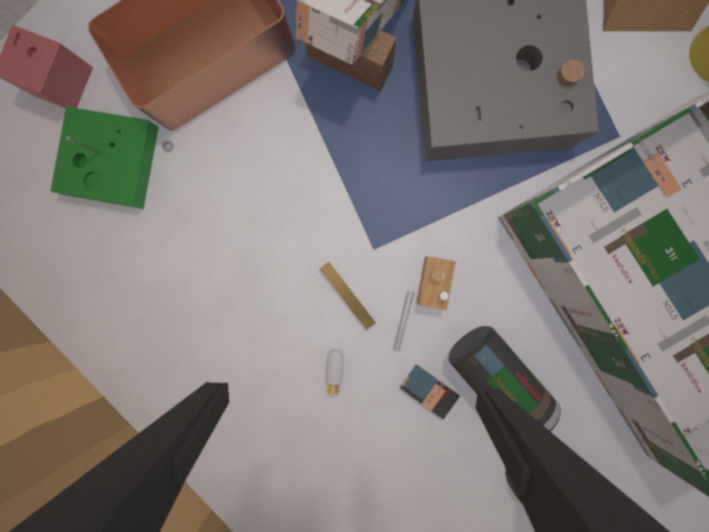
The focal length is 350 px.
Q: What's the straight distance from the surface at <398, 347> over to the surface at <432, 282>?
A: around 0.095 meters
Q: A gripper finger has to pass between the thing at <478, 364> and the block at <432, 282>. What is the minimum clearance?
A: around 0.043 meters
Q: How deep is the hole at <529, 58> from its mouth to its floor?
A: around 0.028 meters
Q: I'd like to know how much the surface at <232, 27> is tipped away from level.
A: around 0°
